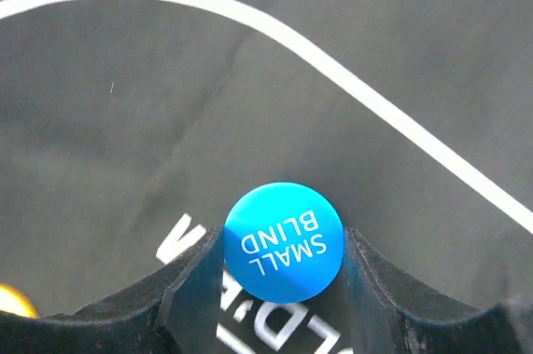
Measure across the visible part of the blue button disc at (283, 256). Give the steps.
True size ≈ 4.8 cm
Endpoints: (283, 183), (283, 303)
Size in pixels = 303 - 183 = 120 px
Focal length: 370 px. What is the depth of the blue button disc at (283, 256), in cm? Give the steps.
Distance from the camera = focal length * true size / size in pixels = 370 * 4.8 / 120 = 14.8 cm
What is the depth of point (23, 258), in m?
0.16
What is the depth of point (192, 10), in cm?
15.9
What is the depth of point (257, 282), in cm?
14.5
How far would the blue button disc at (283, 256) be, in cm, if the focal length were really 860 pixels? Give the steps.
Distance from the camera = focal length * true size / size in pixels = 860 * 4.8 / 120 = 34.4 cm
